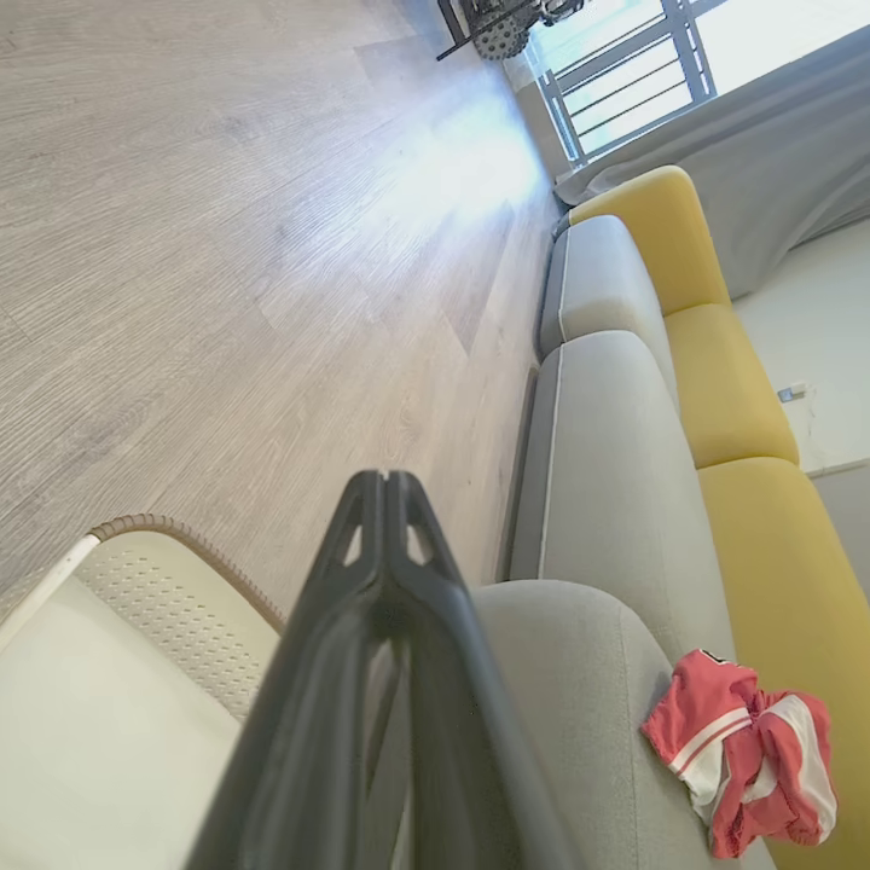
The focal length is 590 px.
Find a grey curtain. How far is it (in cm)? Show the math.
Position in the image: (815, 158)
Edge pixels: (752, 83), (827, 233)
Span in the image = √((827 − 752)² + (233 − 83)²) = 168 px
True span ≈ 91.7 cm
Distance = focal length × true span ÷ span in the image = 590 × 91.7 ÷ 168 = 322.0 cm
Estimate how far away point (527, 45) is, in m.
3.39
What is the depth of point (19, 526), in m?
0.48
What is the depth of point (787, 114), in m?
3.08
